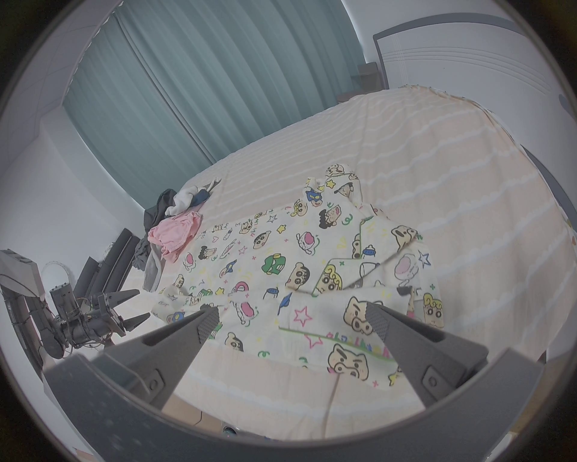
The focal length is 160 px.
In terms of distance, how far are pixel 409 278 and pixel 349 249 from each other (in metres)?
0.10

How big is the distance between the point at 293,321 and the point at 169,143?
2.00 metres

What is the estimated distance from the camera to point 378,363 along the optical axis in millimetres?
122

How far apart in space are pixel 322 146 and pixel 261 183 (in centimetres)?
27.1

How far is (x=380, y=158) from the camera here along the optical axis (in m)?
0.34

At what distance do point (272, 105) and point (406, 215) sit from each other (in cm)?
143.9

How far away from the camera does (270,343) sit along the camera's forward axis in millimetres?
193

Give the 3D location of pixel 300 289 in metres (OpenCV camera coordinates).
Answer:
(0.020, 0.094, 0.244)

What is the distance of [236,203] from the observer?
54.1 cm

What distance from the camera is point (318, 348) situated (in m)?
0.16

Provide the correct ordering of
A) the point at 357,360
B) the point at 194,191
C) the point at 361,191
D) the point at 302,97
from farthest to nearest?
the point at 302,97, the point at 194,191, the point at 361,191, the point at 357,360

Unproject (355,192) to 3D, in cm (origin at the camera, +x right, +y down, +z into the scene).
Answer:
(13.5, -7.8, 29.4)

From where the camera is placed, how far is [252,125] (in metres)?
1.25

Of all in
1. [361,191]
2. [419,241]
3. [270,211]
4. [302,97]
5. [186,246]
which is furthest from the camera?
[302,97]

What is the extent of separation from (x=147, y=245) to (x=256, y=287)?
763mm

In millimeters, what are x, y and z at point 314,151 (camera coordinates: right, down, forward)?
(99, -301, 545)

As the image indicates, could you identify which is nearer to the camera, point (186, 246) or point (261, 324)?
point (261, 324)

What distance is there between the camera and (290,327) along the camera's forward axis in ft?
0.61

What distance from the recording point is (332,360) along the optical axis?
0.492 feet

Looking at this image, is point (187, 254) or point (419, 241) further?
point (187, 254)

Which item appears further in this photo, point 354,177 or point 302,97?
point 302,97

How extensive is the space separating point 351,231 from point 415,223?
11.7 centimetres

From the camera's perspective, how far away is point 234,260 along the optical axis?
0.35 metres
